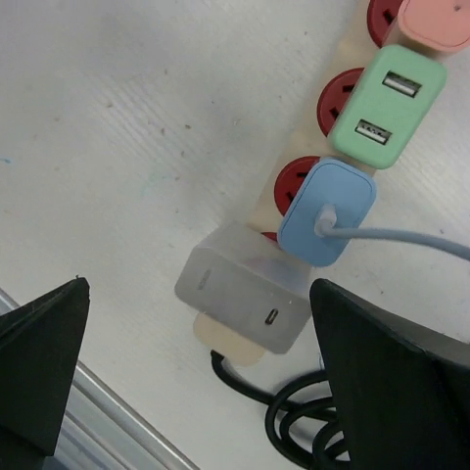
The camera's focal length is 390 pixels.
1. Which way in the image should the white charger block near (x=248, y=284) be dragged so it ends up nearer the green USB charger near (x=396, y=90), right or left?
Right
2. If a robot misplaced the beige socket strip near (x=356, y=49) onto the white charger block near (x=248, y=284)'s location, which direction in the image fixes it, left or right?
Right
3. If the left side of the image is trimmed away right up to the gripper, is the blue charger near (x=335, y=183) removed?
No
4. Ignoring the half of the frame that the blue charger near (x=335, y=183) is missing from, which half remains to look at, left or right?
Right
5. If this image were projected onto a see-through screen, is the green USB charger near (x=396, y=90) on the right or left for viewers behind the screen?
Left
